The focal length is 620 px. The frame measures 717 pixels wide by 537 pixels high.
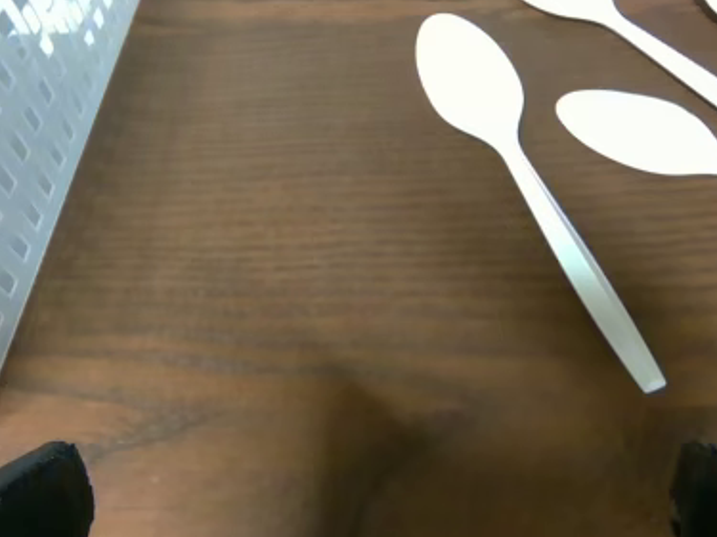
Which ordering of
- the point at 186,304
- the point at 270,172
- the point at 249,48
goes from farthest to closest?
1. the point at 249,48
2. the point at 270,172
3. the point at 186,304

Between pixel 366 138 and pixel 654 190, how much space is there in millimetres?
110

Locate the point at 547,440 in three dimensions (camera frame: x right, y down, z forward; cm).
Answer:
(5.6, 5.1, 18.3)

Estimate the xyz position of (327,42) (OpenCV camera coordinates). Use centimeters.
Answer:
(-1.4, -10.1, 27.8)

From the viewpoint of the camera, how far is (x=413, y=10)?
28.5 cm

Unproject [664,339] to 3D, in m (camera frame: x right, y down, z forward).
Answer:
(0.097, 0.023, 0.195)

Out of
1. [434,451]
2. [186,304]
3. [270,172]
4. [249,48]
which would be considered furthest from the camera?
[249,48]

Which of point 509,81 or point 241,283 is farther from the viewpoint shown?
point 509,81

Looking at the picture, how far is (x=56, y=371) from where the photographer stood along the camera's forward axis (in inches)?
8.20

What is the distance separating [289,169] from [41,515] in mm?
176

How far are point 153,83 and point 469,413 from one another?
0.646 feet

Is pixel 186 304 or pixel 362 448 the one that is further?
pixel 186 304

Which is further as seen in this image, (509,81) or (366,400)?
(509,81)

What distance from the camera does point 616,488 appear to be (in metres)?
0.17

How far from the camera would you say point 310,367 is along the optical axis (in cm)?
20.1

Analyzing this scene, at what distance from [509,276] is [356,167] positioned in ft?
0.24

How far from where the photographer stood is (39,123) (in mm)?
227

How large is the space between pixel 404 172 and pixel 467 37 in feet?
0.26

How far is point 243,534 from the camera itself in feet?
0.58

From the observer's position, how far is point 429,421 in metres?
0.19

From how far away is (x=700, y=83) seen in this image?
247mm

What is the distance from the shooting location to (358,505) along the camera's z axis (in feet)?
0.59

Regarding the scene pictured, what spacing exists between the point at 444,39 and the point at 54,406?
0.21 metres
